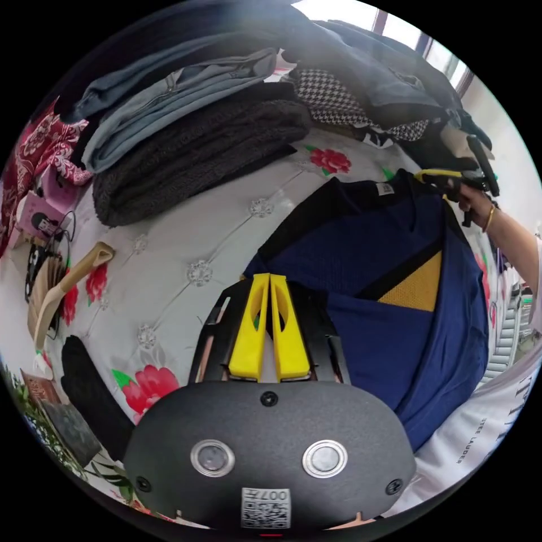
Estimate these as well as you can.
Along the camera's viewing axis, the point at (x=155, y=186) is 0.150 meters out.
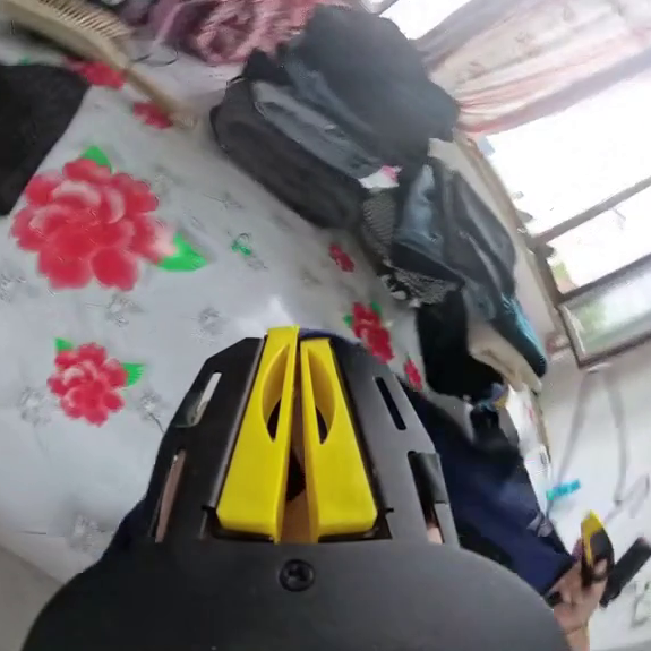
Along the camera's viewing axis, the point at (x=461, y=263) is 0.550 meters out.
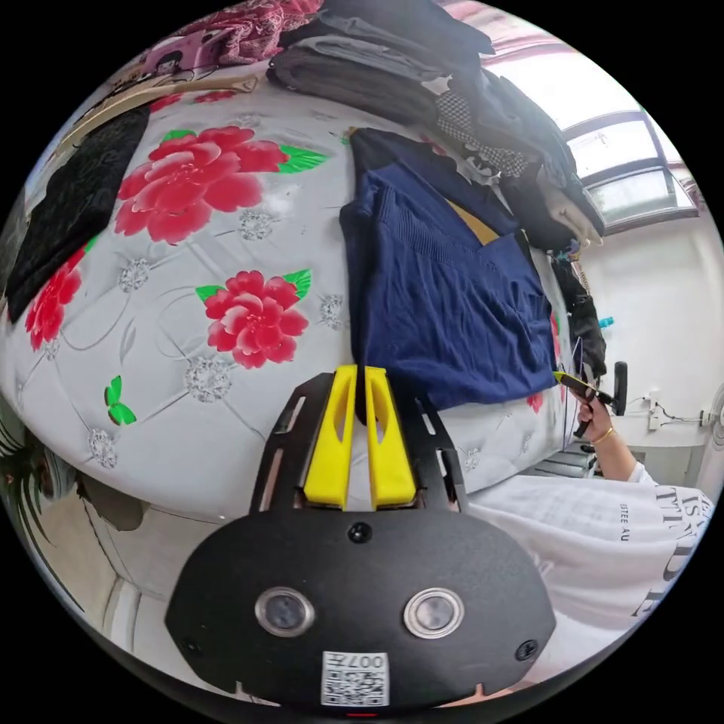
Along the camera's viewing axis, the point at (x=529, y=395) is 0.270 meters out.
